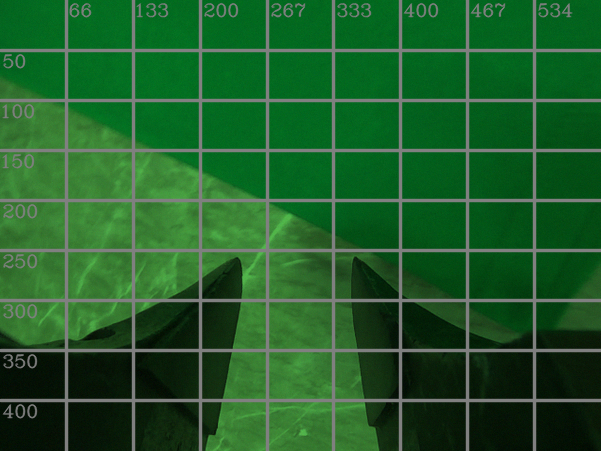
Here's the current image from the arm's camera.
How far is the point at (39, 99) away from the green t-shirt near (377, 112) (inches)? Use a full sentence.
The direct distance between the point at (39, 99) and the green t-shirt near (377, 112) works out to 7.6in.
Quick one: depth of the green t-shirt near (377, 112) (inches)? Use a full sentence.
From where the picture was taken, the green t-shirt near (377, 112) is about 5.5in away.
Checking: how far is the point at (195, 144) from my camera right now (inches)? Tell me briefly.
The camera is separated from the point at (195, 144) by 6.8in.
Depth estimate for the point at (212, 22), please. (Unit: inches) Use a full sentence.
The point at (212, 22) has a depth from the camera of 6.0in.
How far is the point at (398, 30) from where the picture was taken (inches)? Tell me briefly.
The scene depth at the point at (398, 30) is 5.0in.
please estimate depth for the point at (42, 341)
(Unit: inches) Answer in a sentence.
The distance from the camera to the point at (42, 341) comes out to 11.1in.
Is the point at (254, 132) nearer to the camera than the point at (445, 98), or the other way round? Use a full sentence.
In the comparison between the point at (445, 98) and the point at (254, 132), the closer to the camera is the point at (445, 98).
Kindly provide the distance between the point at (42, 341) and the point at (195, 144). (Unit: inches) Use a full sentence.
The real-world distance between the point at (42, 341) and the point at (195, 144) is approximately 9.0in.
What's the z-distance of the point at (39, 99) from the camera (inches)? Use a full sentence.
Seen from the camera, the point at (39, 99) lies at a depth of 8.1in.
